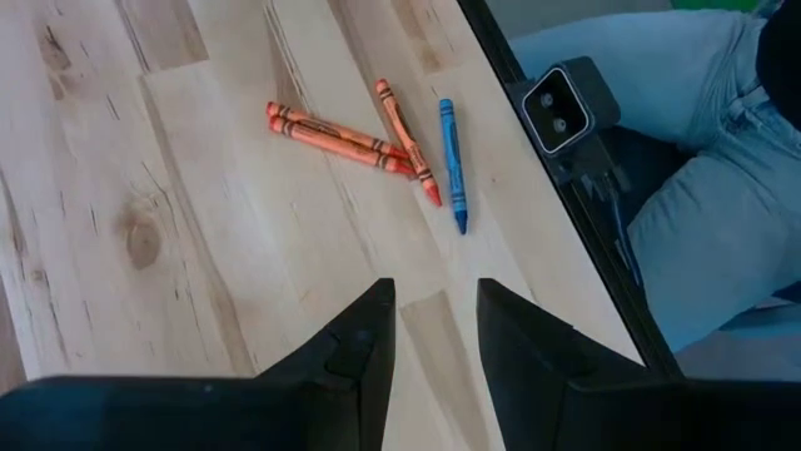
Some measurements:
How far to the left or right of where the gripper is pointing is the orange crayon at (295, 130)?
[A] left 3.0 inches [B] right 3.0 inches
A

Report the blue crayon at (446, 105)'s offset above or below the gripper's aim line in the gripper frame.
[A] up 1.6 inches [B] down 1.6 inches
A

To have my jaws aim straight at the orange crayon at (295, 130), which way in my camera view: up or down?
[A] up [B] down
A

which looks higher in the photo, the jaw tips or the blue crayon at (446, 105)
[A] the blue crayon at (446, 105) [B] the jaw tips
A

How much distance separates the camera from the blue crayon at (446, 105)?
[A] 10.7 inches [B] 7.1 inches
A

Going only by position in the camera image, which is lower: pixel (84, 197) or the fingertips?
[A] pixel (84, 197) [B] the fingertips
B

